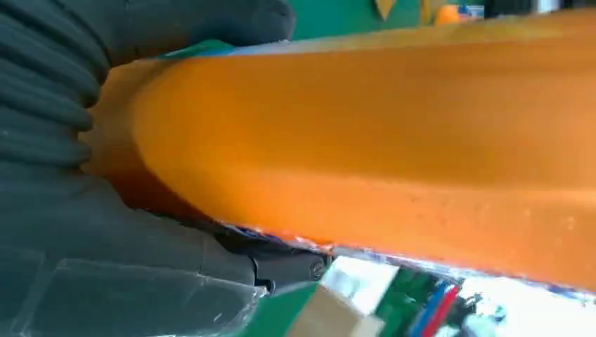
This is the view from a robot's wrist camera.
(1) Distance of point 379,27 from the lens (millimetres)? Just the number.
Solution: 420
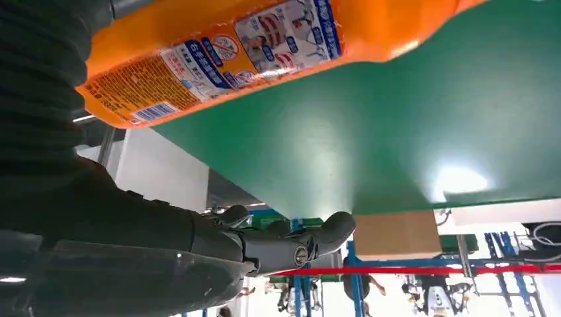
(2) Distance of point 534,251 from the lens (millimetres)? Just the number.
Solution: 795
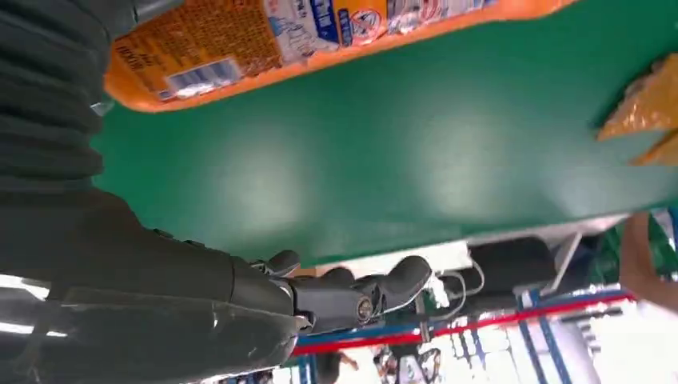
(3) Distance of point 612,281 from the lens (millimetres)? Just the number.
Solution: 2237
